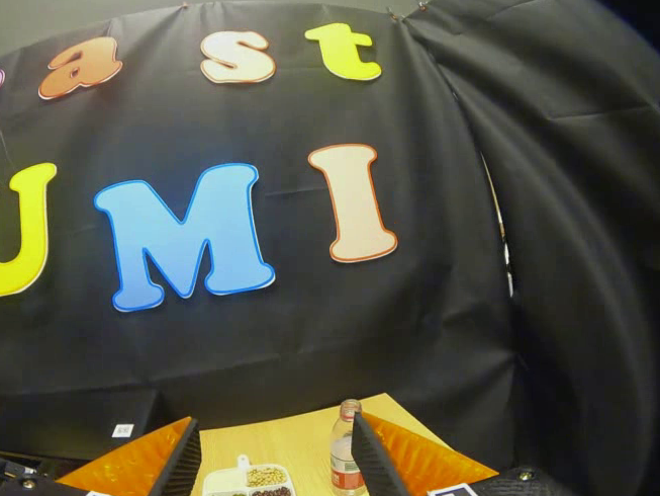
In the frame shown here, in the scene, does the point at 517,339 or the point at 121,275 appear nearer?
the point at 121,275

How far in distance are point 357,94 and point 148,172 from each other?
1.872 feet

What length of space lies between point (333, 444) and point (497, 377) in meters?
0.667

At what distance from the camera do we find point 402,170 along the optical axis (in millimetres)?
802

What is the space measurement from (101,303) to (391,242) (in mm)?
673

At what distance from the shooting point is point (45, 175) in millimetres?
496

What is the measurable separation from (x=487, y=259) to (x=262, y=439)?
30.05 inches

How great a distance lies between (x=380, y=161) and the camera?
78.2 cm

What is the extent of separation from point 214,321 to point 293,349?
0.189 meters

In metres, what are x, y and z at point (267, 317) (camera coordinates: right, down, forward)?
(-0.131, 0.166, 0.663)

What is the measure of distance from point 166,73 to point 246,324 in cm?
71.2

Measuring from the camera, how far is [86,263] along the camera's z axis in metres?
0.529

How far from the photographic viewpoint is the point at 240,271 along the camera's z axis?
0.646 meters

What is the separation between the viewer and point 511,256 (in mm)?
823

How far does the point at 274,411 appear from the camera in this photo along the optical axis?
65.3 centimetres

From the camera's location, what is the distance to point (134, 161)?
0.578 metres

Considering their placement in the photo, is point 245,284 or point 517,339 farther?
point 517,339

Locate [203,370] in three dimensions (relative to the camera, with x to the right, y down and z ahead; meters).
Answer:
(-0.264, 0.296, 0.606)

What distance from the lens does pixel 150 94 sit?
596 mm

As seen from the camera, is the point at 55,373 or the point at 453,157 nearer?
the point at 55,373

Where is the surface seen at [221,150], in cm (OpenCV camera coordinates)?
(-22.3, -24.7, 64.9)
